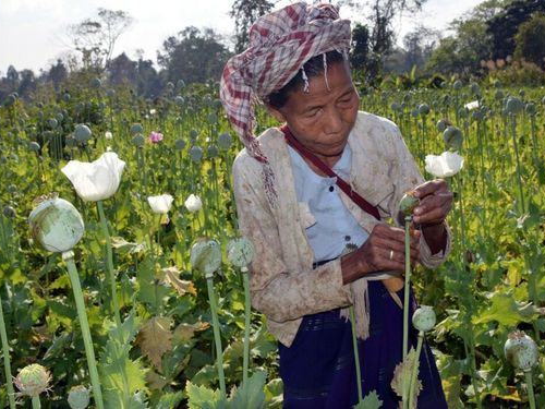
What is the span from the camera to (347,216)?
68.4 inches

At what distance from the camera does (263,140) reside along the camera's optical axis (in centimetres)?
173

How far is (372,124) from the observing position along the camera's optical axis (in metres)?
1.77

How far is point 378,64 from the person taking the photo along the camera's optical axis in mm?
21779

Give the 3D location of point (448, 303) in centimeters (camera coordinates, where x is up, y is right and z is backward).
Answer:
(-39, 69, -280)

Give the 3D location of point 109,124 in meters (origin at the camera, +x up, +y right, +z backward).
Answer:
(0.80, -1.65, -7.22)

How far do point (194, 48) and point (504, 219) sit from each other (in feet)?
261

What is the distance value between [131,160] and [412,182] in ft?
12.4

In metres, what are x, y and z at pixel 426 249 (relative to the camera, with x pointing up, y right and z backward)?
(-0.11, 0.37, -1.70)

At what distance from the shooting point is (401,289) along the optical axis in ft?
5.85

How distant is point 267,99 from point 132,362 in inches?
32.6

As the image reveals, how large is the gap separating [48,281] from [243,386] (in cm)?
267

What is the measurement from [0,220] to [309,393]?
192 centimetres

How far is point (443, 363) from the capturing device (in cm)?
202

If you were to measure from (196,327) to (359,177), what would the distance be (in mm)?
787

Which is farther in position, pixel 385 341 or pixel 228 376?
pixel 228 376

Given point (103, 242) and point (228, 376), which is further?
point (103, 242)

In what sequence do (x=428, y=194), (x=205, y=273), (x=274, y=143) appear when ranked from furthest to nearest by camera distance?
(x=274, y=143) > (x=428, y=194) > (x=205, y=273)

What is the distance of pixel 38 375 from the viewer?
2.92 ft

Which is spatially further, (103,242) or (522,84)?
(522,84)

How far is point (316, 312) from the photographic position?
5.38 feet

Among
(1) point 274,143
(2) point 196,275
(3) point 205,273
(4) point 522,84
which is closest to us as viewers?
(3) point 205,273

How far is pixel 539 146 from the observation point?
5.49m
